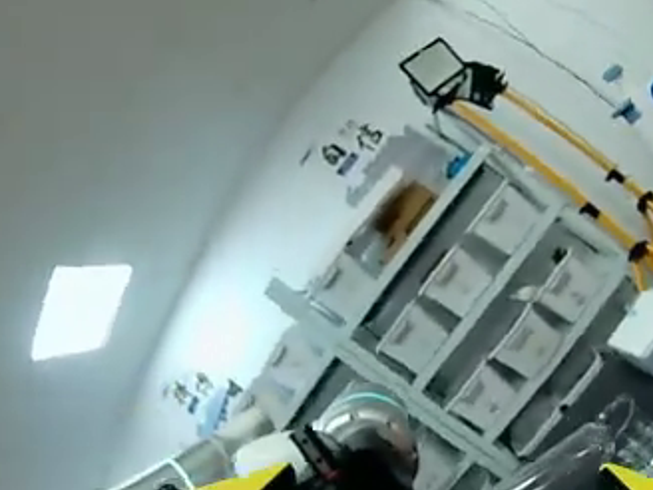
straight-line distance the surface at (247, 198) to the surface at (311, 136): 0.57 meters
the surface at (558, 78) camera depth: 2.15 meters
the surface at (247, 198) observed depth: 2.80 meters
